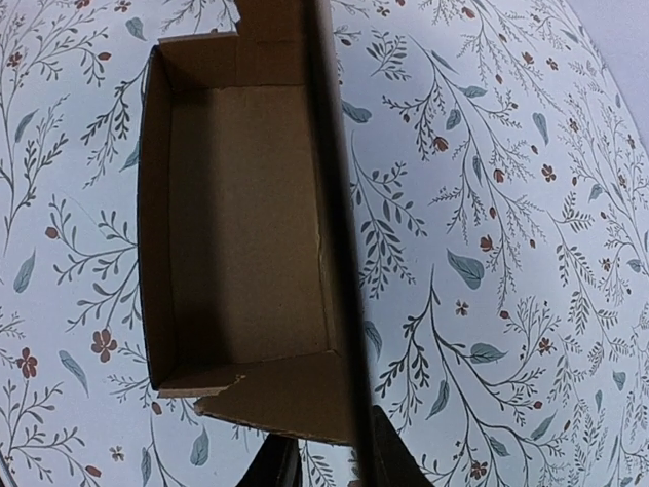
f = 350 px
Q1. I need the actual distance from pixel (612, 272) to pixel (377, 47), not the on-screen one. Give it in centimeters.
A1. About 29 centimeters.

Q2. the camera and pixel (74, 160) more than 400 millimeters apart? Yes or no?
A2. No

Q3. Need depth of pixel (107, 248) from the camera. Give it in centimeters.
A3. 18 centimeters from the camera.

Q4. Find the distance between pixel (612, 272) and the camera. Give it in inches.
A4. 10 inches, roughly.

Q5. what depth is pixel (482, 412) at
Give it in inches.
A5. Somewhere near 8 inches.

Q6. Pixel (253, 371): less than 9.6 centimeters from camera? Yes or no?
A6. No

